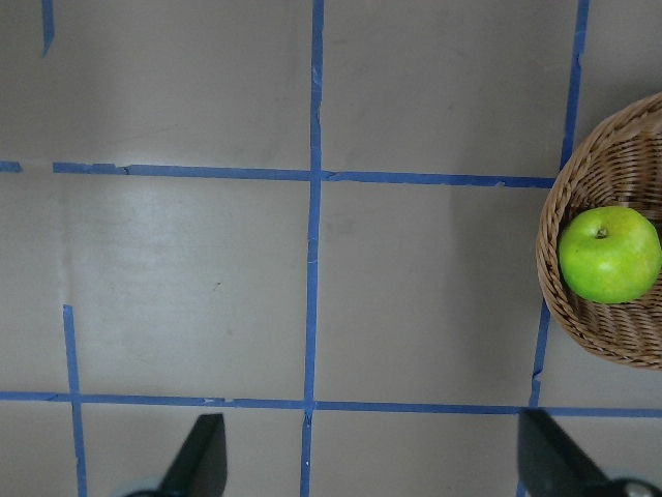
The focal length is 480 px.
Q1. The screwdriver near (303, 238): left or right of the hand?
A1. I don't see any screwdriver in this image.

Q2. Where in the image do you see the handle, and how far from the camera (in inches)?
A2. I don't see a handle.

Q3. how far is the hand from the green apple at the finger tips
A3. around 12.9 inches

